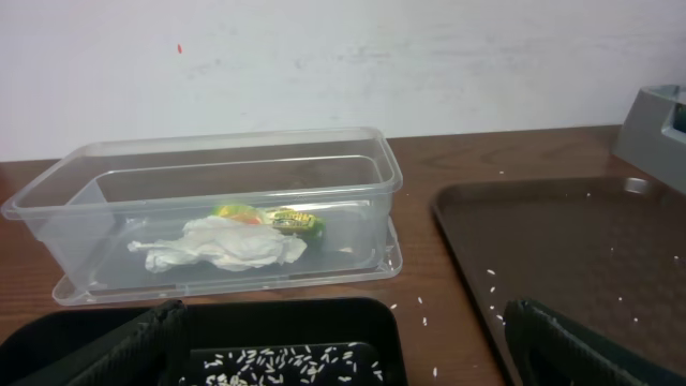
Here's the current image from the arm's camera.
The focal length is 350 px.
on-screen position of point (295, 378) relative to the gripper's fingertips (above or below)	below
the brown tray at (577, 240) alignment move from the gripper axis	right: 24.4 centimetres, down: 13.1 centimetres
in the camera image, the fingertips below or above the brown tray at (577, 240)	below
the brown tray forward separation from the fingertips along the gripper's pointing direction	23.4 centimetres
